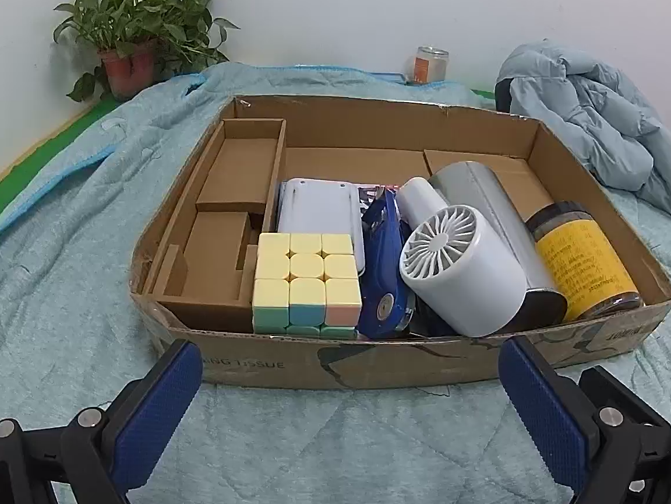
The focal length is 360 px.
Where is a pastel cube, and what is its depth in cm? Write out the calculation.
Location: (343, 294)
Endpoints: (342, 326), (343, 278)
Span in the image = √((343 - 342)² + (326 - 278)²) = 48 px
Physical span ≈ 2.6 cm
Depth = focal length × physical span / span in the image = 360 × 2.6 / 48 = 19.5 cm
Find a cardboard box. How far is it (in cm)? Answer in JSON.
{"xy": [194, 257], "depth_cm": 26.7}
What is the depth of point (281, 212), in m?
0.297
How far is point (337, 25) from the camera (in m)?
0.804
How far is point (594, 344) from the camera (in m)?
0.229
